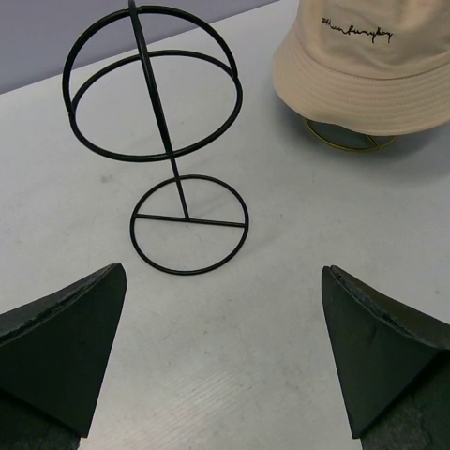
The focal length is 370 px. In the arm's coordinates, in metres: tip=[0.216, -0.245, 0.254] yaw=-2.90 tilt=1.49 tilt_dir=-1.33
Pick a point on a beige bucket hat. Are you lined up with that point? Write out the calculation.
Beige bucket hat: at (380, 67)
Spot straight below the gripper: (230, 391)
Offset right in the picture ≈ 0.150 m
Offset up in the picture ≈ 0.281 m
Picture right, in the arm's axes = (cos(yaw), sin(yaw)) = (cos(-2.90), sin(-2.90)) = (-0.971, -0.239)
Picture up, in the arm's axes = (-sin(yaw), cos(yaw)) = (0.239, -0.971)
Move = offset right * picture right + offset up * picture up = 0.150 * (-0.971, -0.239) + 0.281 * (0.239, -0.971) = (-0.078, -0.309) m
Target = tip + move = (0.216, -0.245) + (-0.078, -0.309) = (0.138, -0.554) m
Length of the move = sqrt((-0.078)^2 + (-0.309)^2) = 0.319 m
Lined up (within 0.02 m)? 0.319 >= 0.02, so no
